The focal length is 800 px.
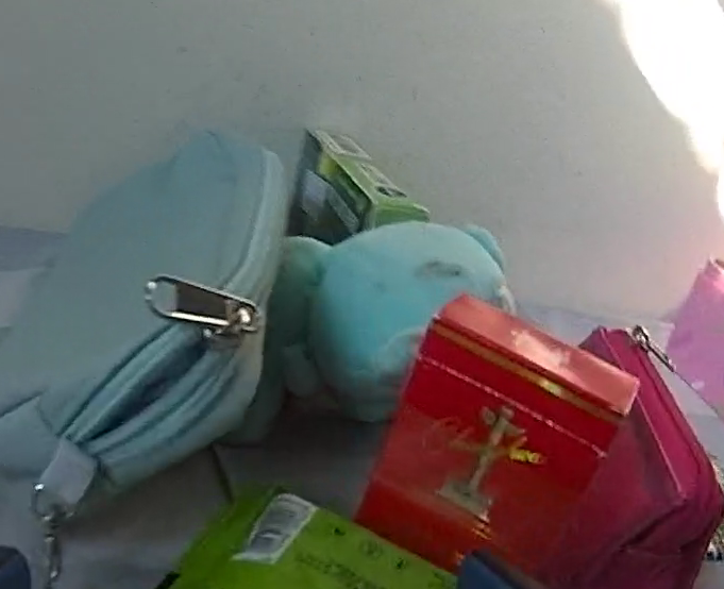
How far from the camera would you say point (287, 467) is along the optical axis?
26.7cm

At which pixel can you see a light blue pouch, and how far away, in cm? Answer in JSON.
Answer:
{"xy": [132, 340], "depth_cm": 18.0}

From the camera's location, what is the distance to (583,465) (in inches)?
8.00

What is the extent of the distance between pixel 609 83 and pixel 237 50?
0.748 ft

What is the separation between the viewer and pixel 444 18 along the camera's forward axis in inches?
16.19

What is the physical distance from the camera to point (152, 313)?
7.05 inches

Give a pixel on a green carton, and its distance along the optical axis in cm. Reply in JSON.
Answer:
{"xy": [346, 185], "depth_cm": 35.4}

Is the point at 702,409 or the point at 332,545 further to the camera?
the point at 702,409

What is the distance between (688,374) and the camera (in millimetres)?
469

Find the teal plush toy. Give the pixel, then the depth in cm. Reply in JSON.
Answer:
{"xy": [388, 320], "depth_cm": 24.5}

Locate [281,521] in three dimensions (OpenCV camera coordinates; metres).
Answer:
(-0.021, 0.060, 0.204)

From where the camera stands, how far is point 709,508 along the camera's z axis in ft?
0.714

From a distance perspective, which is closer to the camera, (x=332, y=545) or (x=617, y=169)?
(x=332, y=545)

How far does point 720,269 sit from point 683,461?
0.274 metres

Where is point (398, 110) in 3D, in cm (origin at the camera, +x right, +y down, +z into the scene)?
(2.1, -10.1, 43.0)

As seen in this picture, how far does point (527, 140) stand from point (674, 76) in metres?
0.116

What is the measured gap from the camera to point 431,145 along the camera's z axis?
446 mm

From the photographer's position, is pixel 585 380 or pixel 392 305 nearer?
pixel 585 380

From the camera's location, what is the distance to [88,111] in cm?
37.3

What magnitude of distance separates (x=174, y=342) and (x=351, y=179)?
7.18 inches
